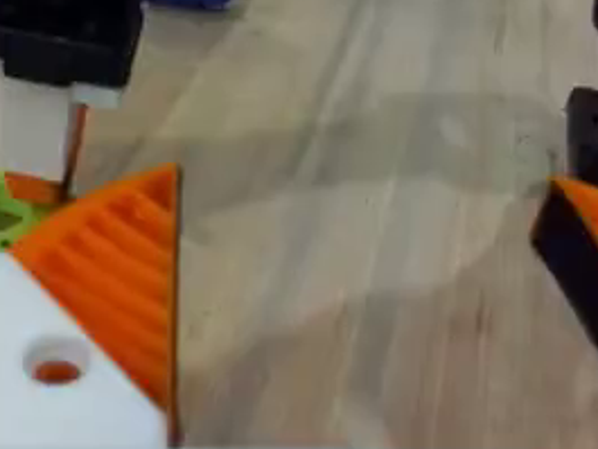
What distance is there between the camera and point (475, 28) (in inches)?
26.57

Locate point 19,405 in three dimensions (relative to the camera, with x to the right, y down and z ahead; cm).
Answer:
(-4.2, 2.7, 12.1)

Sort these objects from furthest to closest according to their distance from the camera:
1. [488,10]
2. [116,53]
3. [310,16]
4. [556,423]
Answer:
[488,10], [310,16], [556,423], [116,53]

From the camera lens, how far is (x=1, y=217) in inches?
15.76

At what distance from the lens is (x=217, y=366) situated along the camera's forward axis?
1.196 feet

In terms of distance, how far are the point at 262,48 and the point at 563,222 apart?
0.43m

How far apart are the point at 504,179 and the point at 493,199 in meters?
0.03

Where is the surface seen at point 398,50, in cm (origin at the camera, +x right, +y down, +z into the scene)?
(7.2, -12.9, 62.3)

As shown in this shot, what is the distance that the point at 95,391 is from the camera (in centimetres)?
12.7

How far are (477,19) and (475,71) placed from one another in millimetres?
92

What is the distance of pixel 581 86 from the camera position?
0.59 m

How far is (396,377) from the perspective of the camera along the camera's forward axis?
38.0 centimetres

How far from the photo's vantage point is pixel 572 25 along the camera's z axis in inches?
27.80

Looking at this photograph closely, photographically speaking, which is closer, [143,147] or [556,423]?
[556,423]

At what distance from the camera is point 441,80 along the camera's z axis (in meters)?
0.60

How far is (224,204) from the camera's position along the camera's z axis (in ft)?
1.48

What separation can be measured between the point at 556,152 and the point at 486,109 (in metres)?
0.06

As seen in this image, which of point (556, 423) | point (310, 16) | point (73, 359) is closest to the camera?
point (73, 359)

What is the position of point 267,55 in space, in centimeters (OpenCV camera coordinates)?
(-2.3, -12.2, 59.0)

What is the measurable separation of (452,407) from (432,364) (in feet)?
0.08

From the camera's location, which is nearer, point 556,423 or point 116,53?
point 116,53

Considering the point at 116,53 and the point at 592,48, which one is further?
the point at 592,48

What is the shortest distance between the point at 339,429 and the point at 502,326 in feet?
0.36
